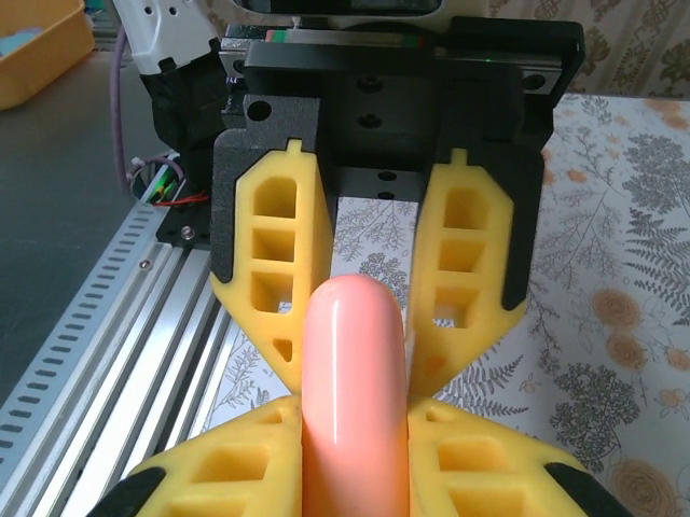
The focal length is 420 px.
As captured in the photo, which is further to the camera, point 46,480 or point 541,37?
point 46,480

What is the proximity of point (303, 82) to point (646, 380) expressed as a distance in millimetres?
354

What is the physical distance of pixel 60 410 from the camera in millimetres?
322

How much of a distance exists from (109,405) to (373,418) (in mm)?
325

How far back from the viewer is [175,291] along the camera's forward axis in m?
0.39

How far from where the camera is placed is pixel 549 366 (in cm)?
33.3

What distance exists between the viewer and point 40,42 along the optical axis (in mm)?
591

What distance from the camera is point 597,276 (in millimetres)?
386

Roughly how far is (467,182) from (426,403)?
0.05 meters

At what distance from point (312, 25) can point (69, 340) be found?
36.6cm

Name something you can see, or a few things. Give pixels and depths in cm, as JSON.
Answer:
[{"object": "case", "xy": [354, 388], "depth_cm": 7.7}, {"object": "yellow bin", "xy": [38, 49], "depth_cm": 59.0}]

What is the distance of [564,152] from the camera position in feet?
1.64

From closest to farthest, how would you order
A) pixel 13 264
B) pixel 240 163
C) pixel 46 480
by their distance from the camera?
pixel 240 163
pixel 46 480
pixel 13 264

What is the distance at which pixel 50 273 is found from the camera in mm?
408

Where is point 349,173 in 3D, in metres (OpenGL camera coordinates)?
(0.001, 0.029, -0.145)

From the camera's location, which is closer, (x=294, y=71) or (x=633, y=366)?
(x=294, y=71)

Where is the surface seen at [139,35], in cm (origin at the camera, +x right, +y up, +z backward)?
(-16.5, 17.7, -33.0)

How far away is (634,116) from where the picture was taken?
541 millimetres
